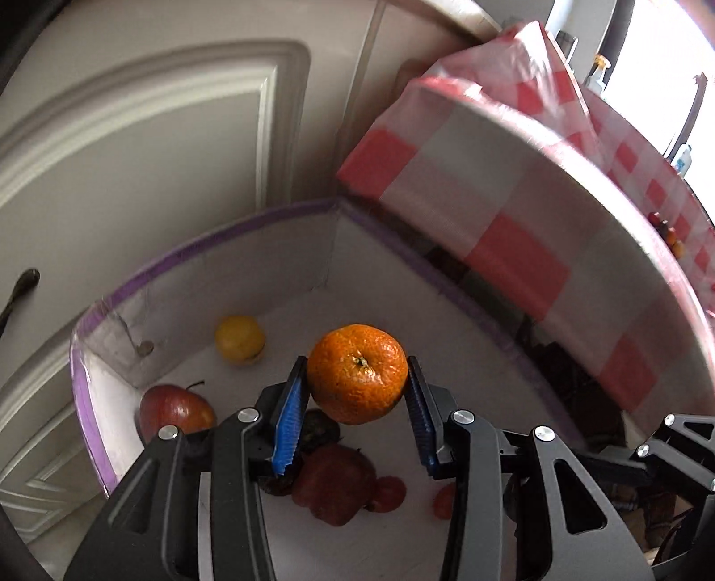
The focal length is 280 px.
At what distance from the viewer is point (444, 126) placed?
0.139 m

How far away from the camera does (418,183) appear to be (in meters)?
0.145

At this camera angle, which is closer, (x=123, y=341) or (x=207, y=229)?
(x=123, y=341)

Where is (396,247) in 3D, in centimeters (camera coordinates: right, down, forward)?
(2.9, -3.9, 21.4)

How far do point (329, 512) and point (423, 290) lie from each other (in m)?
0.184

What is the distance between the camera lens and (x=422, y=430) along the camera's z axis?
7.8 cm

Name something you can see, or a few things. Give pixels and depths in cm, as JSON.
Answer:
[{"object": "red apple", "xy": [174, 409], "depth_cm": 15.2}, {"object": "red-checked tablecloth", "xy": [514, 210], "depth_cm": 13.2}, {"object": "yellow fruit", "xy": [240, 340], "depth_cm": 21.9}, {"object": "mandarin orange", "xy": [357, 373], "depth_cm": 9.8}]

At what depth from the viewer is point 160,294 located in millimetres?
165

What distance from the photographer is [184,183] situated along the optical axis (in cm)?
16.4

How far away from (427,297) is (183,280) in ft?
0.628

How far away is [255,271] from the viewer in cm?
22.6

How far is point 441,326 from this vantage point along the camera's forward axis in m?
0.221

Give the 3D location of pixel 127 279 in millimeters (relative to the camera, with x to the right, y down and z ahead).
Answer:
(-155, -11, 135)

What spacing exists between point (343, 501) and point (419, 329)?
157 mm

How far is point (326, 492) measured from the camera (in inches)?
6.09

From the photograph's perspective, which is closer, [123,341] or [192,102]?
[192,102]

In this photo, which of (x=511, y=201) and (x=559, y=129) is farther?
(x=559, y=129)

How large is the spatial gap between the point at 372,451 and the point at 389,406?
156 mm
